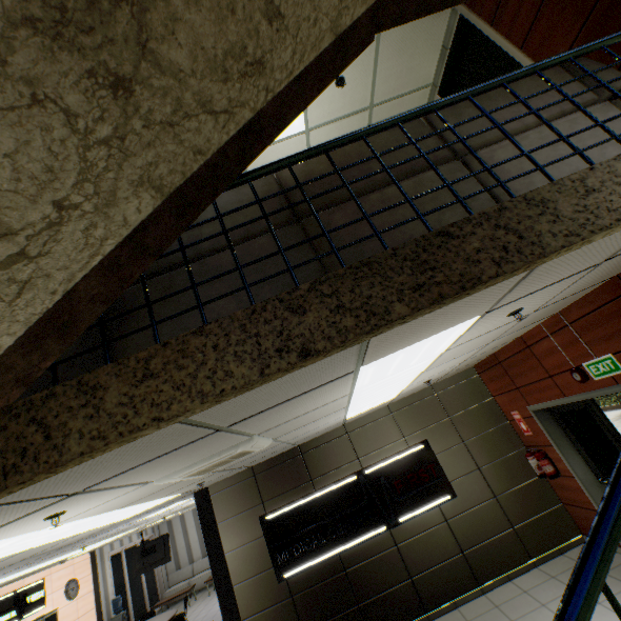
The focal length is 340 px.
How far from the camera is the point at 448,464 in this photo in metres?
6.57

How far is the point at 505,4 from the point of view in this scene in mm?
3422

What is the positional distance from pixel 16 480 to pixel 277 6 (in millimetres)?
2115

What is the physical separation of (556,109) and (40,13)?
2693 mm

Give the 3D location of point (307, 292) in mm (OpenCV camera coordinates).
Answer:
(-13, -79, 1385)

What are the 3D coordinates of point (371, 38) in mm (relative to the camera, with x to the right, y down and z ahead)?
(384, -1744, 2114)

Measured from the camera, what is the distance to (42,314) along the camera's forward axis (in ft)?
4.20

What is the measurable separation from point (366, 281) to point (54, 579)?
593 inches

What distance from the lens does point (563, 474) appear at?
5.82 metres

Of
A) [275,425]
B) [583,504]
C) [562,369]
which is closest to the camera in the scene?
[275,425]

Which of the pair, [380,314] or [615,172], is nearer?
[380,314]

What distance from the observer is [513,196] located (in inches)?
71.4

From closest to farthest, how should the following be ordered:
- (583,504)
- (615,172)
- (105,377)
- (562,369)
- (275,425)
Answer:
(105,377)
(615,172)
(275,425)
(562,369)
(583,504)

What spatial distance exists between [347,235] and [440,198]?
588 millimetres

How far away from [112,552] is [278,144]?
54.0 ft

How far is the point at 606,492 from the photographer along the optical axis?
41.0 inches

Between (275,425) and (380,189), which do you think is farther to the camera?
(275,425)

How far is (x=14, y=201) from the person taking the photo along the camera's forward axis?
1002mm

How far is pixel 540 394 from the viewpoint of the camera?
5520 millimetres

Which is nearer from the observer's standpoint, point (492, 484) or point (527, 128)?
point (527, 128)

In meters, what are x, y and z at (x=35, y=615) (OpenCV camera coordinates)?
(-7.86, 8.66, 9.65)

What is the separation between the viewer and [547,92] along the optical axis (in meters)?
2.24

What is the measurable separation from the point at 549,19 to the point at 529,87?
64.8 inches
